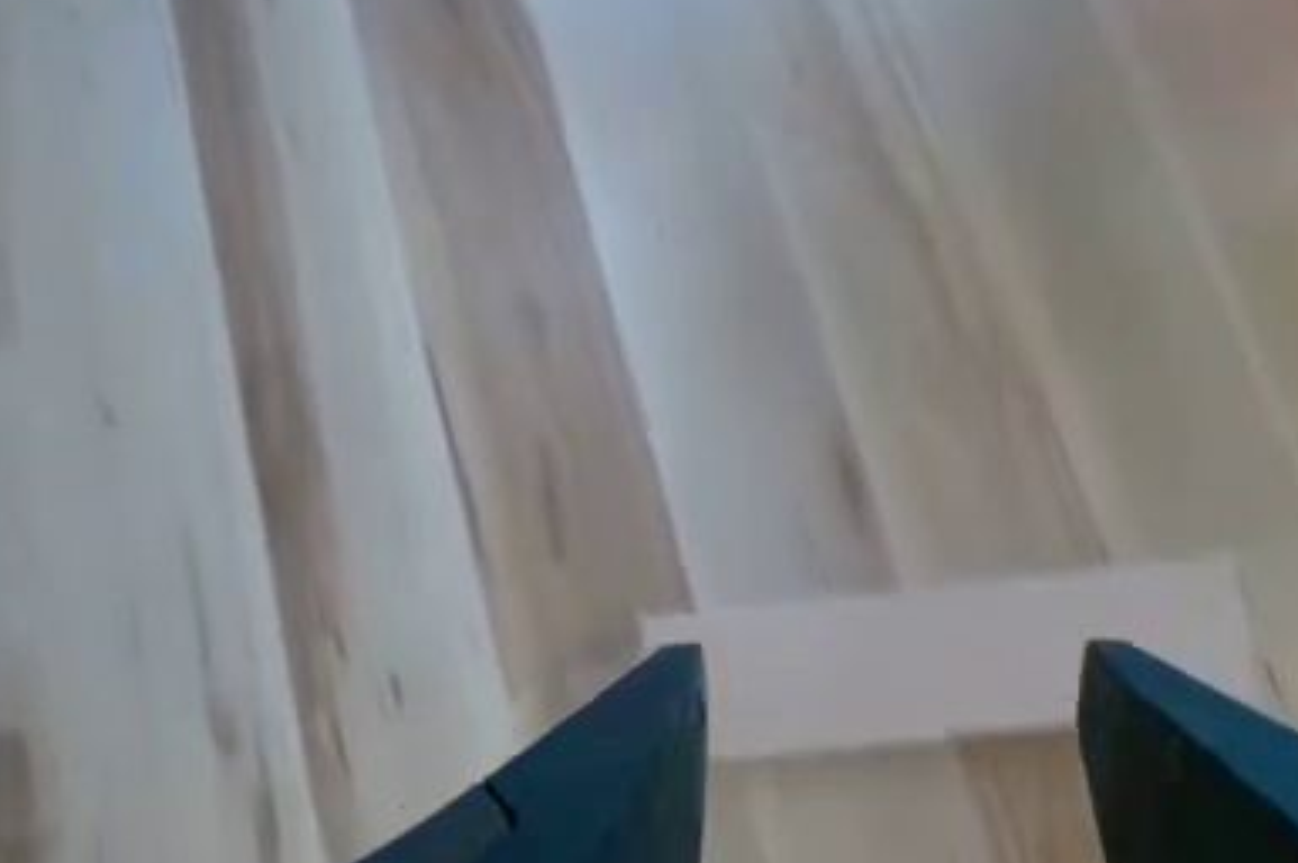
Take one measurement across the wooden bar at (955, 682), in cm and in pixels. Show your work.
Physical size ≈ 3.1 cm
Opposite edges: (945, 587), (961, 735)
Size in the image = √((961 - 945)² + (735 - 587)²) = 149 px
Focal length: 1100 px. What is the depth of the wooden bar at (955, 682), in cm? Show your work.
Distance from the camera = focal length × physical size / size in the image = 1100 × 3.1 / 149 = 22.9 cm
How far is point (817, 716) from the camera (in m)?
0.231
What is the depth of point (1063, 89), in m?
0.266
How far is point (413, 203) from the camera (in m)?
0.262
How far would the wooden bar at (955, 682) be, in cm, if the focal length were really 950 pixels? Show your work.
Distance from the camera = focal length × physical size / size in the image = 950 × 3.1 / 149 = 19.8 cm
